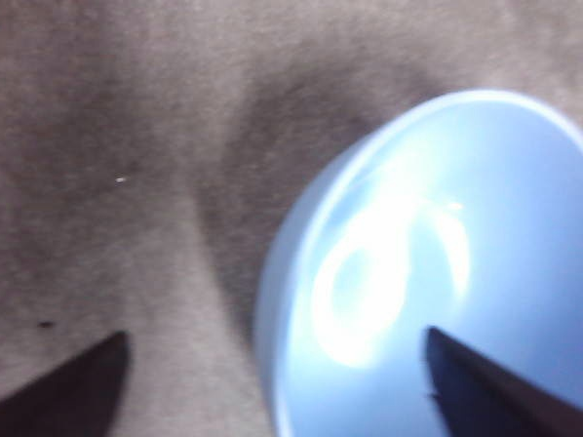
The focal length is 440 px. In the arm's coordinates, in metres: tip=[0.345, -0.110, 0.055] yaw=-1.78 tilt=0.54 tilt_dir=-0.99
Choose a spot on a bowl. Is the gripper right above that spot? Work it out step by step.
Bowl: pixel (466, 216)
Where the gripper would land: (244, 321)
Error right in the picture ≈ 0.084 m
Error up in the picture ≈ 0.037 m
Picture right, in the arm's axes = (cos(yaw), sin(yaw)) = (cos(-1.78), sin(-1.78)) = (-0.208, -0.978)
Picture up, in the arm's axes = (-sin(yaw), cos(yaw)) = (0.978, -0.208)
Move = error right × picture right + error up × picture up = 0.084 × (-0.208, -0.978) + 0.037 × (0.978, -0.208) = (0.019, -0.090) m
Target = tip + move = (0.345, -0.110) + (0.019, -0.090) = (0.364, -0.200) m
Distance to move = √(0.019² + (-0.090)²) = 0.092 m
Lined up (within 0.02 m)? 0.092 ≥ 0.02, so no
